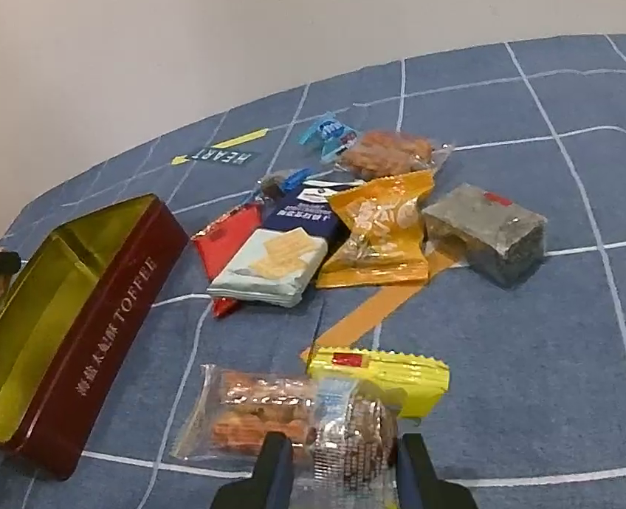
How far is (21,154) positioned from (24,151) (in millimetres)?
17

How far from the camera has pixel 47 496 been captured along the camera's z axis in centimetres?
23.3

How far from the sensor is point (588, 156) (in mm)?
272

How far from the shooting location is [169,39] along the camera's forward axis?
21.80 inches

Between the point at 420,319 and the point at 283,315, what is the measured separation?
8.3 cm

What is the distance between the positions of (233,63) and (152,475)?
0.51m

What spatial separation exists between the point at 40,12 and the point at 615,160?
0.75 meters

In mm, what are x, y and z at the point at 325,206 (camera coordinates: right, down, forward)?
(8, -32, 301)

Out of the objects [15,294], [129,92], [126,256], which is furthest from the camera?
[129,92]

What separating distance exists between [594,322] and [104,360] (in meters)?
0.30

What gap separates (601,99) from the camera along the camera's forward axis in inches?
12.60

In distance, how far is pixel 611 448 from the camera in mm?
139

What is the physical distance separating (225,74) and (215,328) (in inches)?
16.64

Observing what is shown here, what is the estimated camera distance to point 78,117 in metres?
0.67

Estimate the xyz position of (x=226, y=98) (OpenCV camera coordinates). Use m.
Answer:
(-0.122, -0.221, 0.606)

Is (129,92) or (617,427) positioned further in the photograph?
(129,92)

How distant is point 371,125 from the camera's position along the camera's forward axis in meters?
0.41

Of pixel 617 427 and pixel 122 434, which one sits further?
pixel 122 434

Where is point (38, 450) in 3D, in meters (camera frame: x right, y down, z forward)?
(-0.173, 0.112, 0.223)

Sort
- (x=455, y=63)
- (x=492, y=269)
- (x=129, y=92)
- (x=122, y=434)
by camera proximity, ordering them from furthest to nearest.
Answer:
(x=129, y=92), (x=455, y=63), (x=122, y=434), (x=492, y=269)

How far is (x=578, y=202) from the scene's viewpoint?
9.62 inches

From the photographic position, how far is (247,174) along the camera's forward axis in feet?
1.43

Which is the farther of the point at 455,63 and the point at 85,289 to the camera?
the point at 455,63
